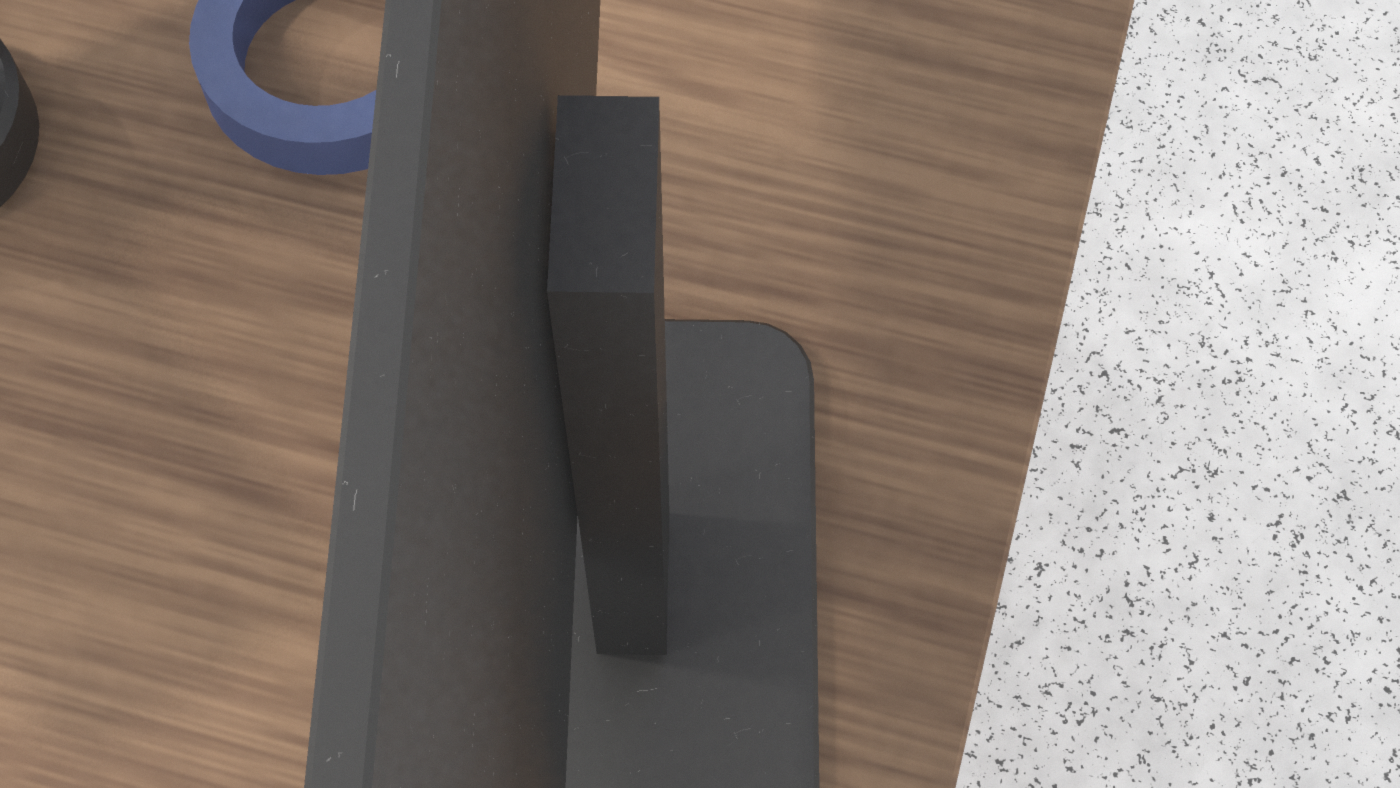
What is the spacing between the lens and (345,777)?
0.228 metres

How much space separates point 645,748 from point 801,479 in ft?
0.386

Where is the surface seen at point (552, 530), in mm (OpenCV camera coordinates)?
(-38, 35, 500)

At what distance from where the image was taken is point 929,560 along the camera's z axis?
0.724m

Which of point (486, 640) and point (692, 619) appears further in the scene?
point (692, 619)

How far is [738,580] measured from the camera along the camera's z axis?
0.709 m

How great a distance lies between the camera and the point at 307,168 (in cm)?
79.2

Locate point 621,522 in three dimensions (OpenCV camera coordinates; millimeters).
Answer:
(-24, 39, 583)

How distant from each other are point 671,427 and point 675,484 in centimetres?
2.4

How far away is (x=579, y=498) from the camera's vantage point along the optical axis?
1.858 feet

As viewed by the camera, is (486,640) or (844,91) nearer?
(486,640)

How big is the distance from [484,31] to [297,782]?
0.420 m

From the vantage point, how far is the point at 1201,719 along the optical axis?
146.3cm

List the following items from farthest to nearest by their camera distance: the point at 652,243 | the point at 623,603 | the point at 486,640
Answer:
the point at 623,603 > the point at 652,243 > the point at 486,640

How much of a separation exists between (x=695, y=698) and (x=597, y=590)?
0.249 feet

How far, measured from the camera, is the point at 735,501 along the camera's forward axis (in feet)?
2.371

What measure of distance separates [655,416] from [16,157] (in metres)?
0.385

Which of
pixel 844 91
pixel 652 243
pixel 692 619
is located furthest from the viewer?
pixel 844 91

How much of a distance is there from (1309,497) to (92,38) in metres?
1.059

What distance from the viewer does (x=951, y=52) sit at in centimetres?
82.4

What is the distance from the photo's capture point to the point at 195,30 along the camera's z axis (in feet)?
2.615

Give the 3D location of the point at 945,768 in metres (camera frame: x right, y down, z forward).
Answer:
(0.087, 0.133, 0.689)
